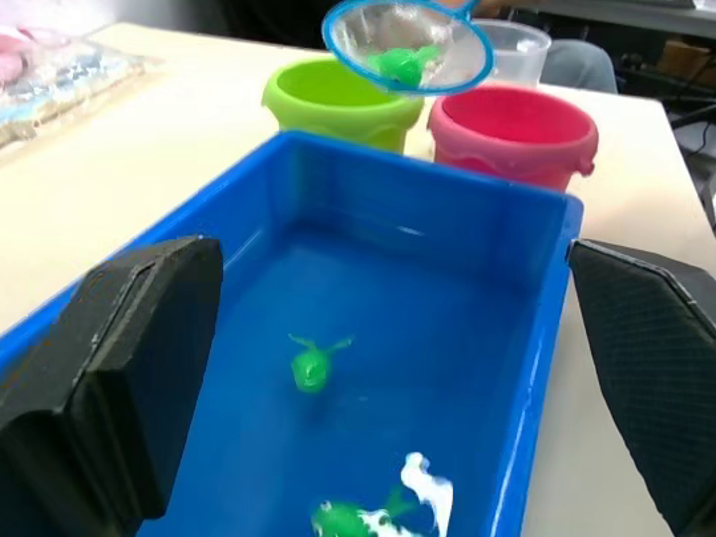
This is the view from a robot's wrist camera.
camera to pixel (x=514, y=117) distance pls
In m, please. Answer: It's about 0.392 m away.
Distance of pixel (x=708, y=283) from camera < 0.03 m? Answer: no
